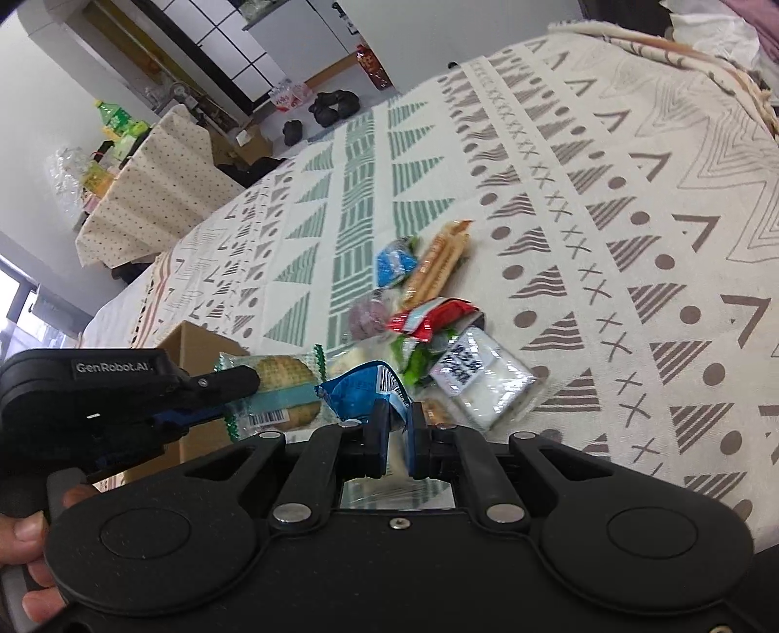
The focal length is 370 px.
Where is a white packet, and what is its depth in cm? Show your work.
Position in the image: (481, 375)
Edges: (444, 353), (512, 409)
Span in pixels = sqrt((512 - 444)^2 + (409 - 353)^2) = 88 px
Actual span ≈ 5.9 cm
Distance from the camera = focal length * actual span / span in pixels = 370 * 5.9 / 88 = 24.8 cm
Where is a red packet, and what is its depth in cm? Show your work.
Position in the image: (433, 311)
Edges: (426, 303), (438, 331)
Span in pixels = sqrt((438 - 426)^2 + (331 - 303)^2) = 30 px
Actual span ≈ 2.2 cm
Distance from the camera = focal length * actual span / span in pixels = 370 * 2.2 / 30 = 27.1 cm
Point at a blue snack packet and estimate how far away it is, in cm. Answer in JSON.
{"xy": [365, 386], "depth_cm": 15.1}
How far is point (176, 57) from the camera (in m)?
2.106
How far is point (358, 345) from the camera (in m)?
0.327
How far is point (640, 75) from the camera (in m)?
0.267
